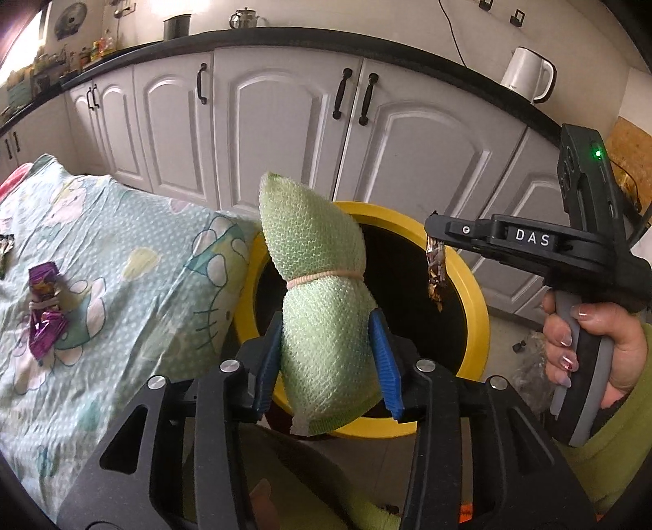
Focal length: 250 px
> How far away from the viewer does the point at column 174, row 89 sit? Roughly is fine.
536 millimeters
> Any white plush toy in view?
no
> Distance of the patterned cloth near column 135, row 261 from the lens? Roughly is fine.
155 millimeters
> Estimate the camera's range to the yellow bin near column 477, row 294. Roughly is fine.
256 millimeters
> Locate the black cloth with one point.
The camera can't see the black cloth from here.
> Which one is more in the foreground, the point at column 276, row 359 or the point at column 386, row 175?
the point at column 276, row 359
